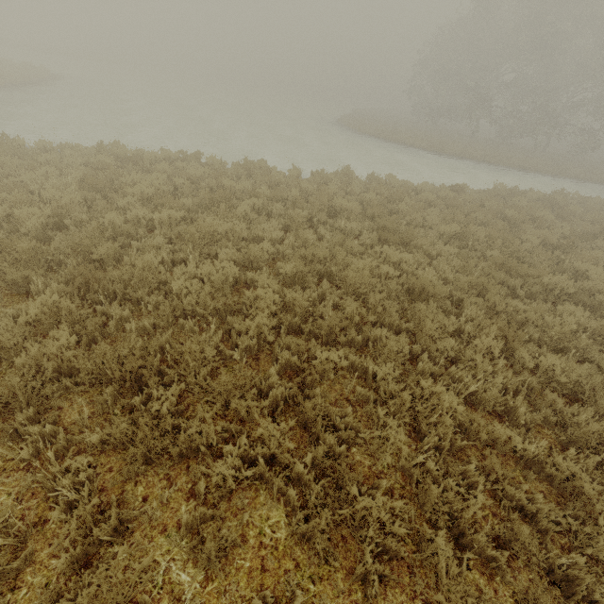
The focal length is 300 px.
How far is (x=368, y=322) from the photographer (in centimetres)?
543

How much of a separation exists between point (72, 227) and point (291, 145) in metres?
16.7

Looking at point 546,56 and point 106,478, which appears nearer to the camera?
point 106,478

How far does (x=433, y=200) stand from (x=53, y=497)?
13241 mm

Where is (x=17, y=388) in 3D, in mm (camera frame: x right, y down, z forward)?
(-3081, 935, 3270)

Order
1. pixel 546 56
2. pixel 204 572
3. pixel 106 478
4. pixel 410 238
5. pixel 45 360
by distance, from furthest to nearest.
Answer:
pixel 546 56, pixel 410 238, pixel 45 360, pixel 106 478, pixel 204 572

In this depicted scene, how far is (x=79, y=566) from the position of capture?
2.57 m

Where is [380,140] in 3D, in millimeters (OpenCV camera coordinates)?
(6890, -14152, 26406)

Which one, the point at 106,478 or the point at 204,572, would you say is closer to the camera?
the point at 204,572

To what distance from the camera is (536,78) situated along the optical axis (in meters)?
29.8

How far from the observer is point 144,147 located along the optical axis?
14328mm

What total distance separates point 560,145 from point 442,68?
27079mm

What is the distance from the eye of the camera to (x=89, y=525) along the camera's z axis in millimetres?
2713

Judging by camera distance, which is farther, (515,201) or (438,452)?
(515,201)

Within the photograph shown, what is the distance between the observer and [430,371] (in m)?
4.71

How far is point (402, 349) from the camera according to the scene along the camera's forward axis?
5043mm

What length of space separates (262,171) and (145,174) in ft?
13.9

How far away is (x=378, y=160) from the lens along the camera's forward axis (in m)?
20.0

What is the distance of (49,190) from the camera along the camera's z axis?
7070mm

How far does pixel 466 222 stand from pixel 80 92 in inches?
1174

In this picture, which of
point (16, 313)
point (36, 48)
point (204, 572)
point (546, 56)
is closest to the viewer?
point (204, 572)

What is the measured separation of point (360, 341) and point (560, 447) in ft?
10.0
